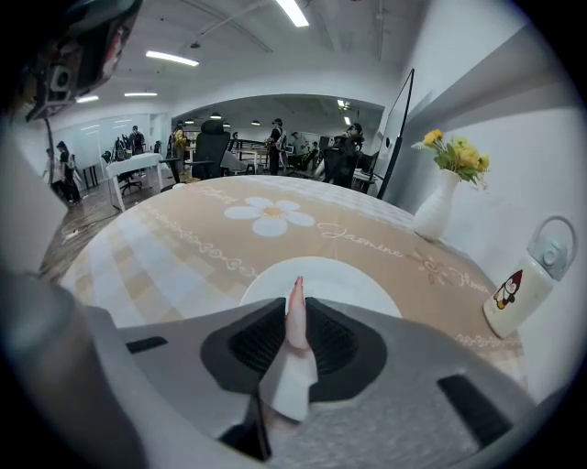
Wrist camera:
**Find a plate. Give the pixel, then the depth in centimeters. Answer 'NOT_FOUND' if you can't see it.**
[339, 280], 15.6 cm

